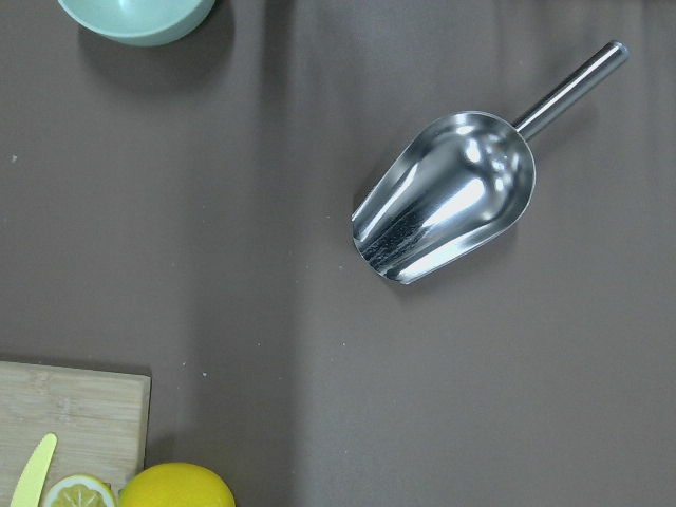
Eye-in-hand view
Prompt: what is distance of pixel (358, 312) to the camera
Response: 39.8 cm.

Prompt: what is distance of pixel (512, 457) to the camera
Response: 38.9 cm.

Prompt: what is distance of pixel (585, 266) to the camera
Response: 39.3 cm.

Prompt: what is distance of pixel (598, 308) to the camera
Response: 39.1 cm.

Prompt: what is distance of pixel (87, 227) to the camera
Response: 41.1 cm.

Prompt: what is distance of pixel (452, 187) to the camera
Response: 37.4 cm.

